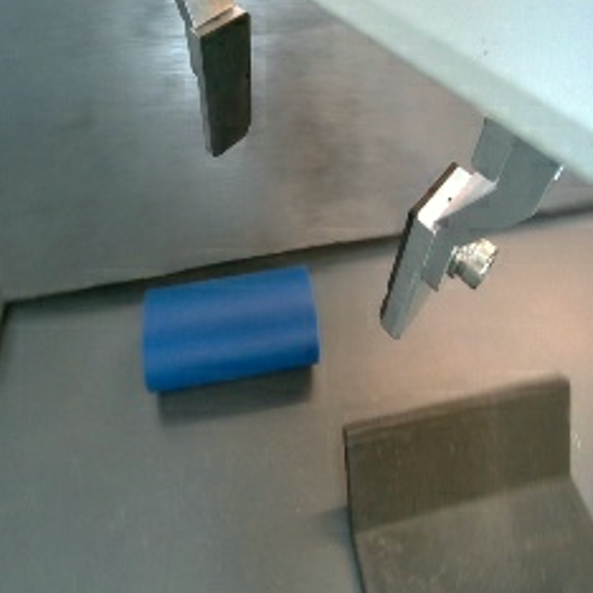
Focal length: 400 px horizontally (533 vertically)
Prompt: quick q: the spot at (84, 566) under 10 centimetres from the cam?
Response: nope

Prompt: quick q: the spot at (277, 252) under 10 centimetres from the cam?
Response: nope

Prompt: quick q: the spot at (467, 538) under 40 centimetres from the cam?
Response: yep

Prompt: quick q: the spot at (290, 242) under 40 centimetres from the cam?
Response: yep

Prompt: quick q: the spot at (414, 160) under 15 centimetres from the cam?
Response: nope

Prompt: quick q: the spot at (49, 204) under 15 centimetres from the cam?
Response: nope

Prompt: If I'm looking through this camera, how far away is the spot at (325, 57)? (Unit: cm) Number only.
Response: 28.5

